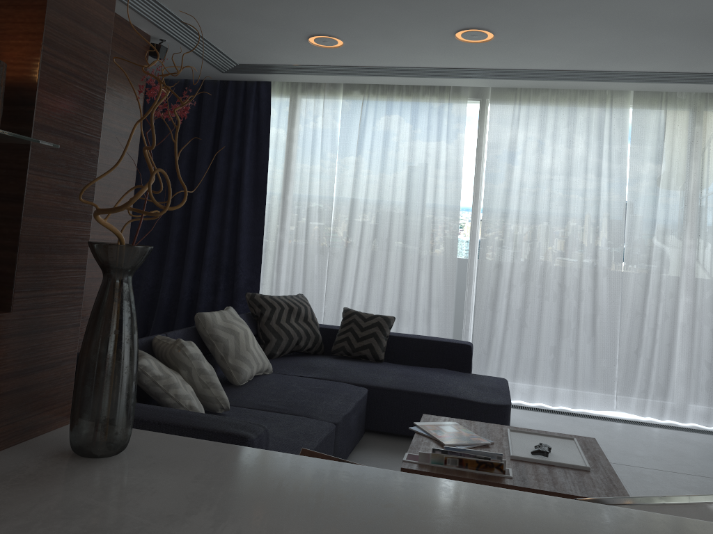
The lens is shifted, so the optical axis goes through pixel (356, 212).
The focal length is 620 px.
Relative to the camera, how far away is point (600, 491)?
218 centimetres

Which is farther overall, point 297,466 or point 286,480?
point 297,466

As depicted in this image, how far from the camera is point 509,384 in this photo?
195 inches

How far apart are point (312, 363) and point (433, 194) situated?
6.17ft

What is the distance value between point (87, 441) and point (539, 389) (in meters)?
4.00

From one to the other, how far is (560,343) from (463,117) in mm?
2015

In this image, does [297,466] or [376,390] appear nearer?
[297,466]

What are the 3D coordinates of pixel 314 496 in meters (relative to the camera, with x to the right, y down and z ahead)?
(-0.06, 0.42, 0.90)

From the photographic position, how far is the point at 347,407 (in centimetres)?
320

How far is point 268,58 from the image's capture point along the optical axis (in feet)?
15.9

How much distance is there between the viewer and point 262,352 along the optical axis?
3.69 m

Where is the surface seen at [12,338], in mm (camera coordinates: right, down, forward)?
(-546, 201, 978)

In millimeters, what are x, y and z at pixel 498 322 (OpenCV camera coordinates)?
(1158, 907, 5027)

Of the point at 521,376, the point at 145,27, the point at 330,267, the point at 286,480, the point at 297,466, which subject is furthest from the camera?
the point at 330,267

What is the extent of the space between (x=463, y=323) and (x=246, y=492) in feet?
14.7

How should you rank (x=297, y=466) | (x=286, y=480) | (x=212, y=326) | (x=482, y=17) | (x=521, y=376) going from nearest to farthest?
(x=286, y=480) → (x=297, y=466) → (x=212, y=326) → (x=482, y=17) → (x=521, y=376)

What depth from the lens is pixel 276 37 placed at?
4.31m

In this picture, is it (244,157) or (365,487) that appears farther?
(244,157)

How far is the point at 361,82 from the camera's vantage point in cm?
529

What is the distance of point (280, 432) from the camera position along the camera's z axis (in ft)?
8.63

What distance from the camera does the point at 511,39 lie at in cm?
398

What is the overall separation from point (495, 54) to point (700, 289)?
7.97 feet

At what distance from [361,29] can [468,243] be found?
2.13m
